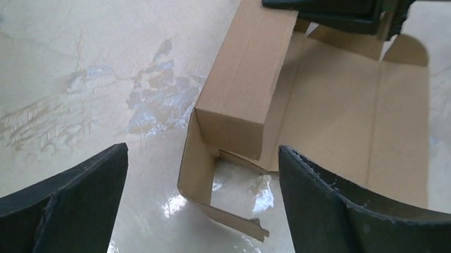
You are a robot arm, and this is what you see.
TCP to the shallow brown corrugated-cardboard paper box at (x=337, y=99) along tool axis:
5 inches
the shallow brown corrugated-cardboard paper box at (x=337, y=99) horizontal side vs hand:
right
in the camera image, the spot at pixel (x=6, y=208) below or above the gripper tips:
below
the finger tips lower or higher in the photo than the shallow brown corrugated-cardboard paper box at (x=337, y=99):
lower
